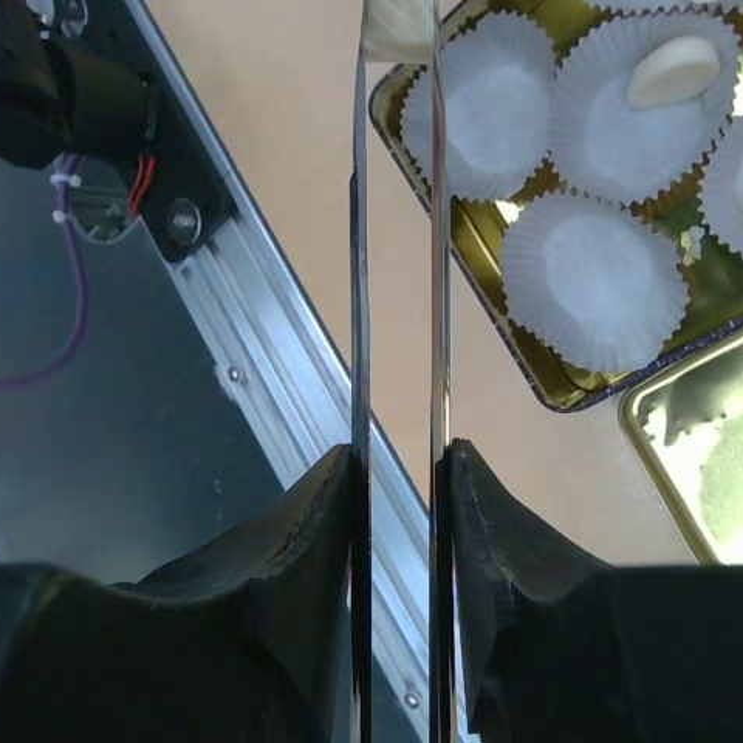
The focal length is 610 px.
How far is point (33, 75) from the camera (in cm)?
30.5
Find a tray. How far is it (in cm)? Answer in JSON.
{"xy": [734, 293], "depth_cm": 24.4}
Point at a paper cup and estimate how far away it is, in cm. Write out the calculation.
Position in the image: (596, 287)
Endpoints: (508, 229), (671, 334)
Span in pixels = sqrt((671 - 508)^2 + (334 - 229)^2) = 194 px
Actual span: about 8.4 cm
Distance from the camera = focal length * actual span / span in pixels = 610 * 8.4 / 194 = 26.4 cm
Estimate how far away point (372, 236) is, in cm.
34.8
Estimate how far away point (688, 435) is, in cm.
28.1
